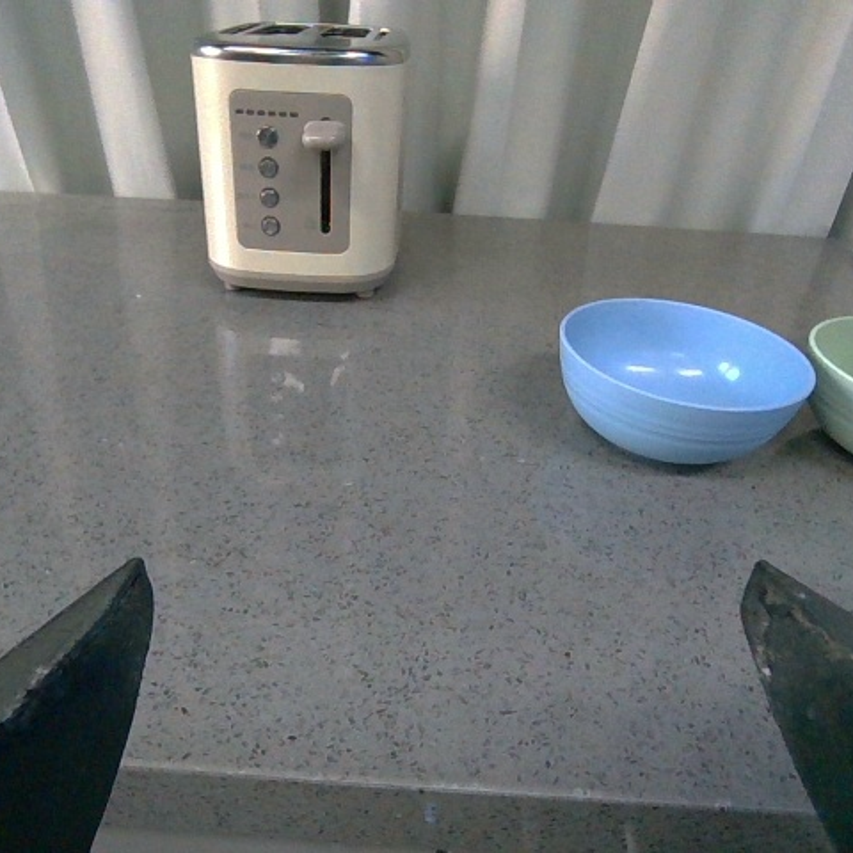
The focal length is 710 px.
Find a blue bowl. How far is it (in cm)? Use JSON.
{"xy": [685, 382], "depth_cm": 43.6}
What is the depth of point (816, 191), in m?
0.76
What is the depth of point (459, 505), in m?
0.35
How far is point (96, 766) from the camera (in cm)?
8.4
